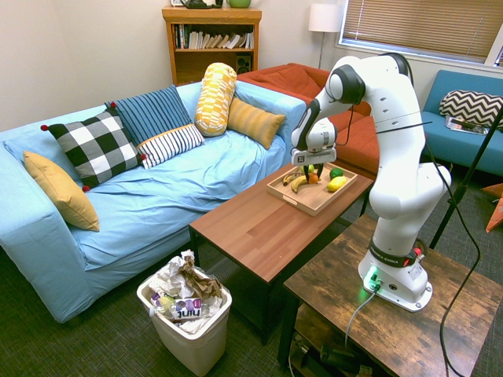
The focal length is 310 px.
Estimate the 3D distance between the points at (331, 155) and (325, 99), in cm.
40.0
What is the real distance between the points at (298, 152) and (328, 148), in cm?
13.0
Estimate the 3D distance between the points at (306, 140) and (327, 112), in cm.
15.5
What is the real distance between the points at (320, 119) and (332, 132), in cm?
14.3
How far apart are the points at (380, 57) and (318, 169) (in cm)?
65.9
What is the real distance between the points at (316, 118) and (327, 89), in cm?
10.4
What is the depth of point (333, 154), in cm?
138.3
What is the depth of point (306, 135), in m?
1.158
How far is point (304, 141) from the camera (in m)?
1.180
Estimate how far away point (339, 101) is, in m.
1.002
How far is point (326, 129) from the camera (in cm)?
119.9
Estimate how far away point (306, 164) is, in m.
1.397
